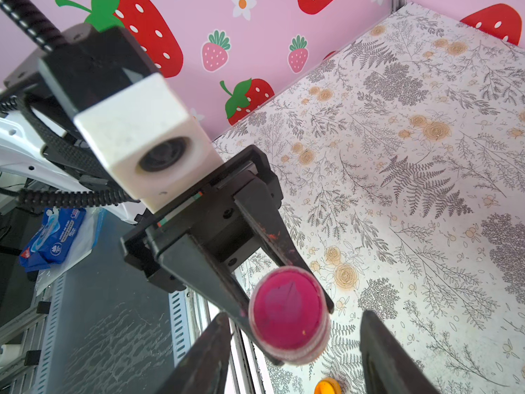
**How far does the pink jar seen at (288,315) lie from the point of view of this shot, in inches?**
3.7 in.

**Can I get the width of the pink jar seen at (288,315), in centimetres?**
3.1 cm.

